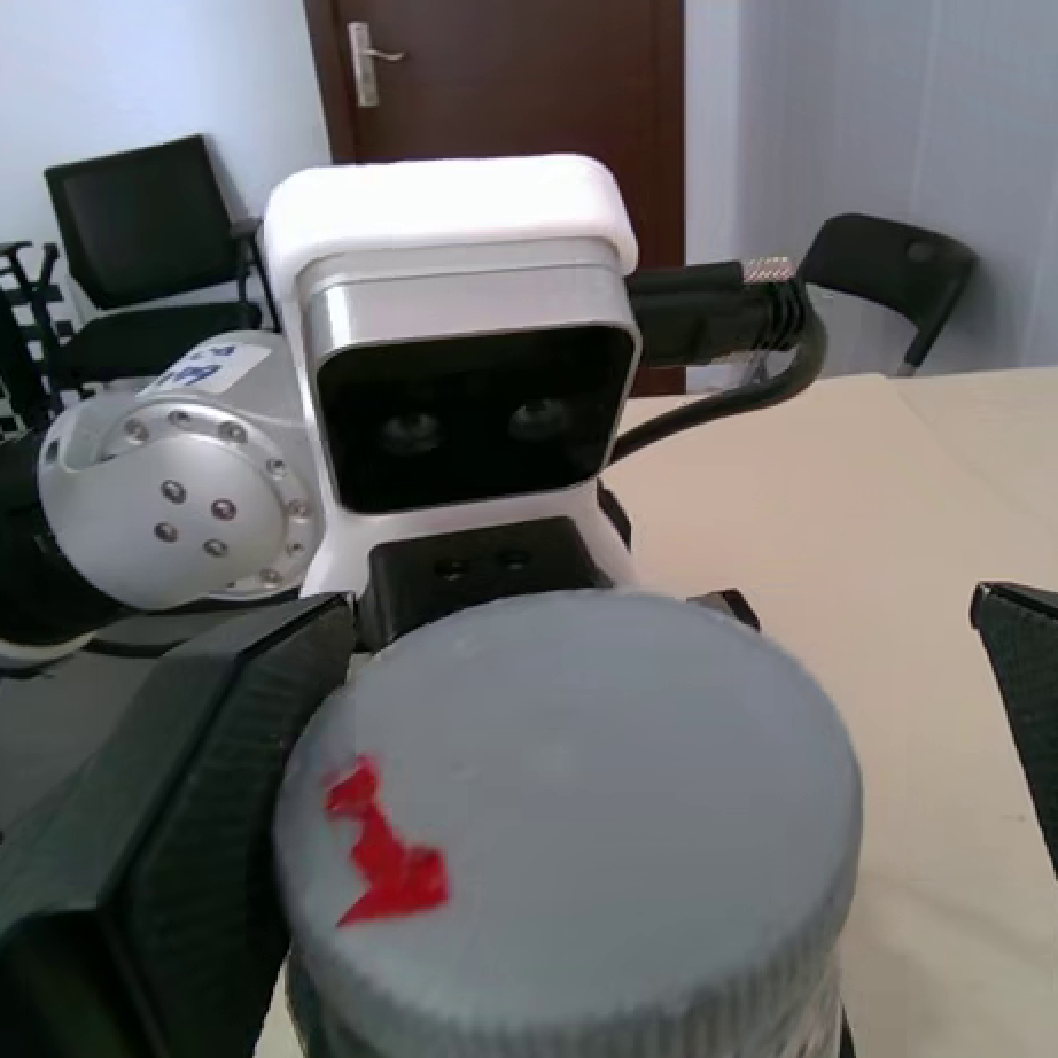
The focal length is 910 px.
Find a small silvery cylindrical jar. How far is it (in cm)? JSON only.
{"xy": [574, 893], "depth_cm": 6.5}
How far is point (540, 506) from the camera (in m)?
0.149
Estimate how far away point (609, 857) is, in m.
0.068
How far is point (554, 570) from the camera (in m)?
0.139
